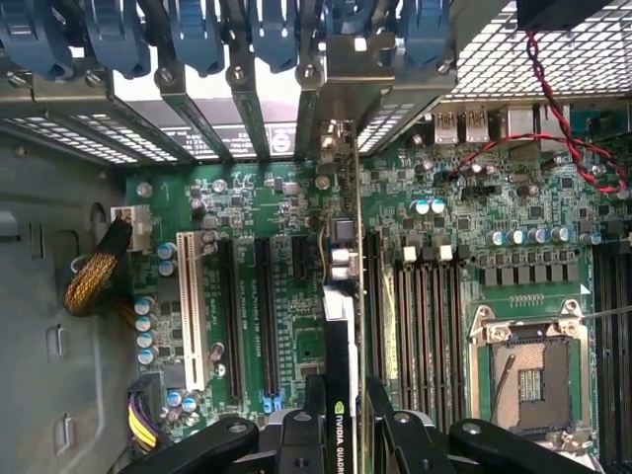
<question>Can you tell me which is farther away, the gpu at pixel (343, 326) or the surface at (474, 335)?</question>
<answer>the surface at (474, 335)</answer>
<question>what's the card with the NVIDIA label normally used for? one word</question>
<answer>Graphics</answer>
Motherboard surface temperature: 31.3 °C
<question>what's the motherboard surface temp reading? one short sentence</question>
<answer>The motherboard surface is at 31.3 °C.</answer>
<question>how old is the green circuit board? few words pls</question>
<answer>Can't tell from the photo</answer>
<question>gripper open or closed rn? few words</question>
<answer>Closed on the card</answer>
